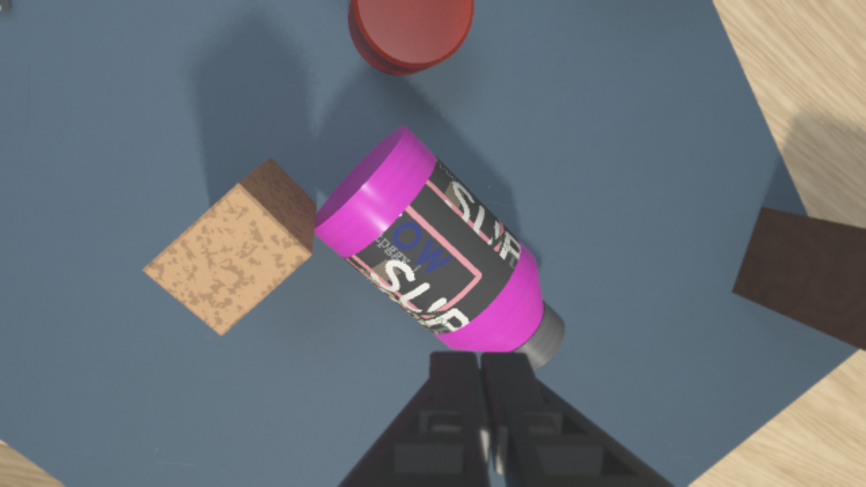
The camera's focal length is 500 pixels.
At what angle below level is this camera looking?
71 deg.
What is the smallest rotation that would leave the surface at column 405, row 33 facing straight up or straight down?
0 deg.
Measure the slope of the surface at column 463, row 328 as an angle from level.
31 deg.
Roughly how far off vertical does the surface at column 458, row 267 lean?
85 deg.
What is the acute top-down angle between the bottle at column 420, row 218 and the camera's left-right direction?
45 deg.
